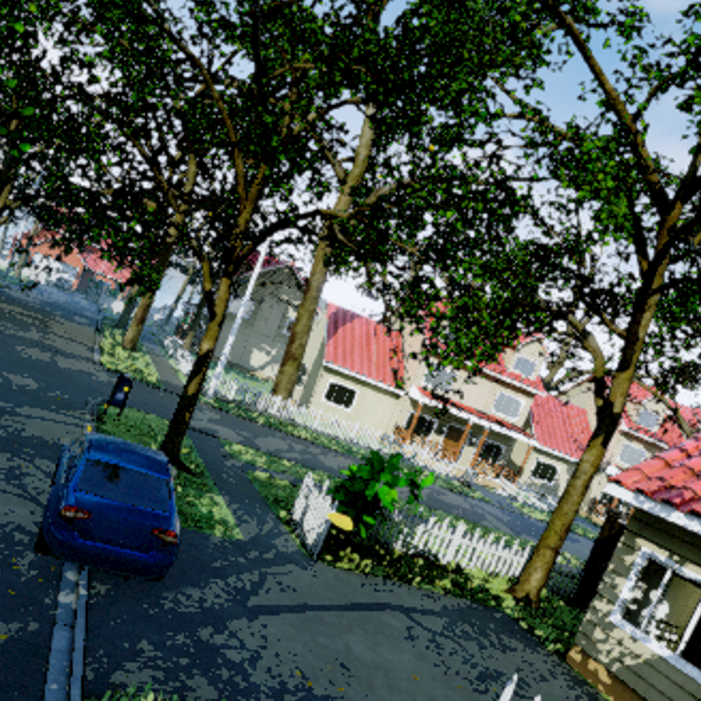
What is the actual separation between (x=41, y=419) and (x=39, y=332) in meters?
17.3

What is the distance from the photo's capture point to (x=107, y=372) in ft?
87.0

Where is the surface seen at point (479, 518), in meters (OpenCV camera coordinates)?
(5.13, 6.84, 27.44)

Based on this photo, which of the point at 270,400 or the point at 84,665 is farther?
the point at 270,400

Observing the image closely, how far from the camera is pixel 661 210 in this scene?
14853mm

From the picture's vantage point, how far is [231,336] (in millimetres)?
29908

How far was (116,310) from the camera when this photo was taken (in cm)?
7488

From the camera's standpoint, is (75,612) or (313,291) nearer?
(75,612)

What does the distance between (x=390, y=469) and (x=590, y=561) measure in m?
7.31

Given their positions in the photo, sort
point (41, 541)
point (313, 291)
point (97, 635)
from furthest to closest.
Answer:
point (313, 291), point (41, 541), point (97, 635)

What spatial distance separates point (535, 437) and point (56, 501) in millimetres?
39564

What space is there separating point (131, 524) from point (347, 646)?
349 centimetres

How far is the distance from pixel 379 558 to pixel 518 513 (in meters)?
22.4

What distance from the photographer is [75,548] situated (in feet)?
25.2

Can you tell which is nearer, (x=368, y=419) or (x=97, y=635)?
(x=97, y=635)

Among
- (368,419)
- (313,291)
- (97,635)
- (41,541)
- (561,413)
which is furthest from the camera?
(561,413)

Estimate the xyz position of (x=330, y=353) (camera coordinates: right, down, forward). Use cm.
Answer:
(-124, 35, 3894)

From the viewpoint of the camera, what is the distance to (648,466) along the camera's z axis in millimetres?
12222

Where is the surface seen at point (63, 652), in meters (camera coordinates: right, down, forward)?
(-2.91, 3.07, 6.42)

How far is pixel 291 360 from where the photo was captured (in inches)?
1387

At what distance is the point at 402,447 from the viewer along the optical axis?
38201 millimetres

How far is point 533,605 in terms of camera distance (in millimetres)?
14459

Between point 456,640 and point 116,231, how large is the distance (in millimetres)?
9229
